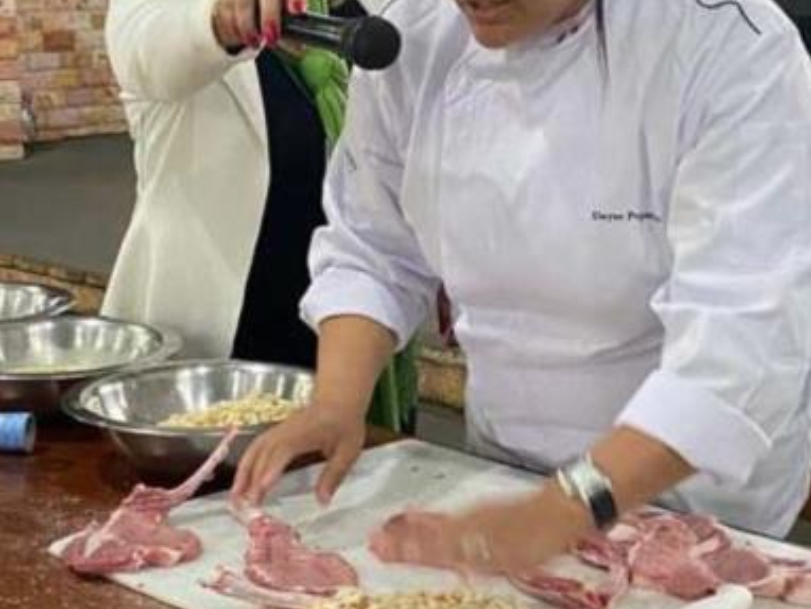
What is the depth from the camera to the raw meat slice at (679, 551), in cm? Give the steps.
Edges: (615, 537), (720, 537)
Physical size across the view ≈ 8.7 cm
Size in pixels = 720 - 615 = 105 px
Focal length ≈ 1550 px
Distance from the camera = focal length · physical size / size in pixels = 1550 · 8.7 / 105 = 128.4 cm
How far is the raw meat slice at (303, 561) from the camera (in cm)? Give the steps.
Edges: (244, 526), (357, 585)
Physical size across the view ≈ 10.5 cm
Size in pixels = √((357 - 244)² + (585 - 526)²) = 127 px
Distance from the camera = focal length · physical size / size in pixels = 1550 · 10.5 / 127 = 128.1 cm
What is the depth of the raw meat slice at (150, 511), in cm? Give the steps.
Edges: (48, 551), (236, 440)
Physical size across the view ≈ 19.0 cm
Size in pixels = √((236 - 48)² + (551 - 440)²) = 218 px
Distance from the camera = focal length · physical size / size in pixels = 1550 · 19.0 / 218 = 135.1 cm
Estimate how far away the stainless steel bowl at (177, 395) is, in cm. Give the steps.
Edges: (66, 409), (305, 398)
Physical size across the view ≈ 27.1 cm
Size in pixels = √((305 - 66)² + (409 - 398)²) = 239 px
Distance from the camera = focal length · physical size / size in pixels = 1550 · 27.1 / 239 = 175.8 cm
